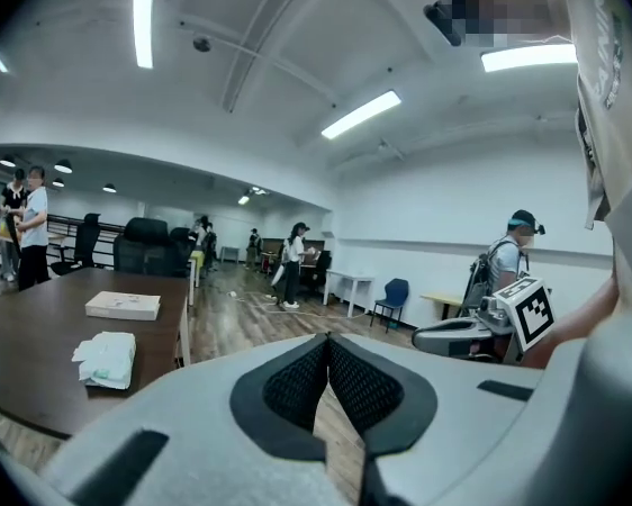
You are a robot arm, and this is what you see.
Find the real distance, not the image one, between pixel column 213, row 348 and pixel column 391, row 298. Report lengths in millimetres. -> 2713 mm.
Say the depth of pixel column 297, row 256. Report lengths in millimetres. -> 2986 mm.
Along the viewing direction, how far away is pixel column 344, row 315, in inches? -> 118.8 in.
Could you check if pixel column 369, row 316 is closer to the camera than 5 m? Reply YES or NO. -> YES.
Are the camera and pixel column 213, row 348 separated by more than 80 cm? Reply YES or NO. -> YES.
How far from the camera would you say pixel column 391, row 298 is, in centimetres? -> 276.9 cm.
